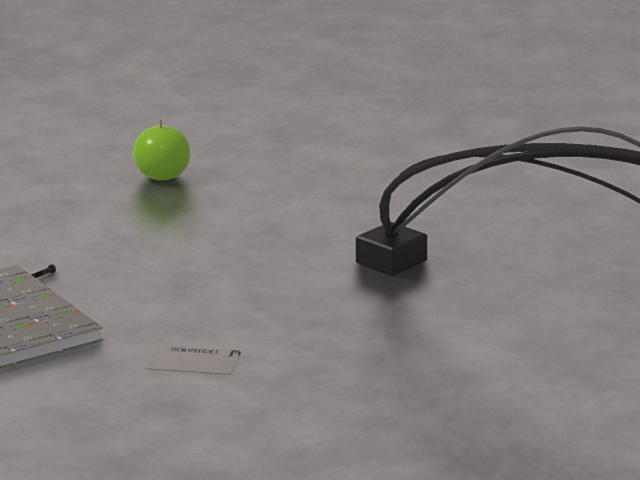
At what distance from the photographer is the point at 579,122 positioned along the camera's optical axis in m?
3.264

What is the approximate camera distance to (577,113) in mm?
3292

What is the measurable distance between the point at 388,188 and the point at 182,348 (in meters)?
0.279

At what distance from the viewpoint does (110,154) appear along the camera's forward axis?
3.181 metres

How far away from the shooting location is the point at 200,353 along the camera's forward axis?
2673 mm

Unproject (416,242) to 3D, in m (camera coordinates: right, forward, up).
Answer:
(0.102, 2.857, -0.003)

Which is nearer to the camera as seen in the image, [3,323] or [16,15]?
[3,323]

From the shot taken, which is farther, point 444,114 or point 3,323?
point 444,114

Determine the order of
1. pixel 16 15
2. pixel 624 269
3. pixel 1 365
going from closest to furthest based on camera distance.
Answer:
pixel 1 365 → pixel 624 269 → pixel 16 15

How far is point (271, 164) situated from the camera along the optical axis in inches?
123.85

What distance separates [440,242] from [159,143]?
0.362m

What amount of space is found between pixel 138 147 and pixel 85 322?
1.360 ft

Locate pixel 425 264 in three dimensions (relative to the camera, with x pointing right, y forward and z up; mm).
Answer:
(113, 2873, -26)

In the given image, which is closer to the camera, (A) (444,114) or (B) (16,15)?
(A) (444,114)

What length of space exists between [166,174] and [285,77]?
39.1 cm

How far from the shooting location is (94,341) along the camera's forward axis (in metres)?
2.701

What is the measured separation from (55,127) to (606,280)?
30.74 inches

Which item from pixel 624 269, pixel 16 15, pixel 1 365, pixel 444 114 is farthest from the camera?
pixel 16 15

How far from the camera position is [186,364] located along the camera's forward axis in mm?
2651

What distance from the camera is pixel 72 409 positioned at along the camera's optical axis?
256.4cm

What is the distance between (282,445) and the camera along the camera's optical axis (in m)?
2.491

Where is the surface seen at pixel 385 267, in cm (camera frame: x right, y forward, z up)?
(6.9, 284.6, -2.9)

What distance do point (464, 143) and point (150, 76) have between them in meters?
0.461
